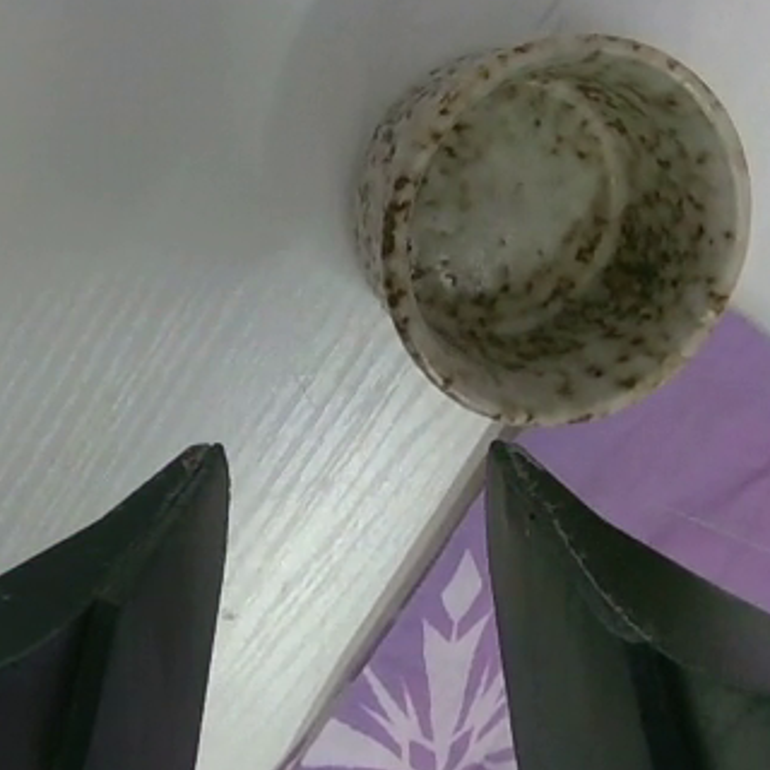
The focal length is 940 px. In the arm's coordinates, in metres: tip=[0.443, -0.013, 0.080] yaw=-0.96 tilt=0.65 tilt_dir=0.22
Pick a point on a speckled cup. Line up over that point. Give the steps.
Speckled cup: pixel (557, 191)
Spot straight below the gripper: (280, 365)
Gap right in the image ≈ 0.059 m
Gap up in the image ≈ 0.036 m
Image right, in the arm's axes = (cos(yaw), sin(yaw)) = (cos(-0.96), sin(-0.96)) = (0.574, -0.819)
Image up, in the arm's axes = (-sin(yaw), cos(yaw)) = (0.819, 0.574)
Move = gap right × image right + gap up × image up = 0.059 × (0.574, -0.819) + 0.036 × (0.819, 0.574) = (0.063, -0.028) m
Goal = tip + move = (0.443, -0.013) + (0.063, -0.028) = (0.506, -0.041) m
Distance to move = √(0.063² + (-0.028)²) = 0.069 m
Lined up to begin with (within 0.02 m)? 0.069 ≥ 0.02, so no
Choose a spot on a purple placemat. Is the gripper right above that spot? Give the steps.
Purple placemat: pixel (749, 468)
Spot straight below the gripper: (280, 365)
Gap right in the image ≈ 0.121 m
Gap up in the image ≈ -0.037 m
Image right, in the arm's axes = (cos(yaw), sin(yaw)) = (cos(-0.96), sin(-0.96)) = (0.574, -0.819)
Image up, in the arm's axes = (-sin(yaw), cos(yaw)) = (0.819, 0.574)
Move = gap right × image right + gap up × image up = 0.121 × (0.574, -0.819) + (-0.037) × (0.819, 0.574) = (0.039, -0.120) m
Goal = tip + move = (0.443, -0.013) + (0.039, -0.120) = (0.482, -0.133) m
Distance to move = √(0.039² + (-0.120)²) = 0.126 m
Lined up (within 0.02 m)? 0.126 ≥ 0.02, so no
